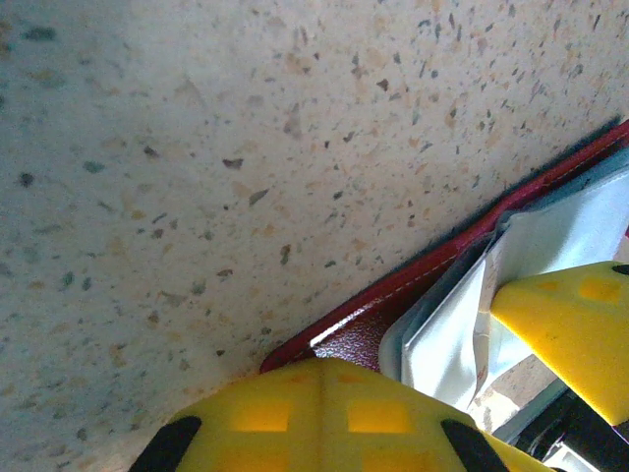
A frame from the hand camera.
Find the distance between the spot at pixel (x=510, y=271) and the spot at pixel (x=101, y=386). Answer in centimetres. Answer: Just about 12 centimetres.
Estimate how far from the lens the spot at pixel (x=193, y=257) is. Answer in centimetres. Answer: It's 6 centimetres away.
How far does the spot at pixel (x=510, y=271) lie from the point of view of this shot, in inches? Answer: About 5 inches from the camera.
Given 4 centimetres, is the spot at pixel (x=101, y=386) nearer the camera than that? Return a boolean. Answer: false
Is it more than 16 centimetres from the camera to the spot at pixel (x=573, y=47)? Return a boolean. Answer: false
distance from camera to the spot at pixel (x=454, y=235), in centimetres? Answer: The spot at pixel (x=454, y=235) sits about 11 centimetres away.
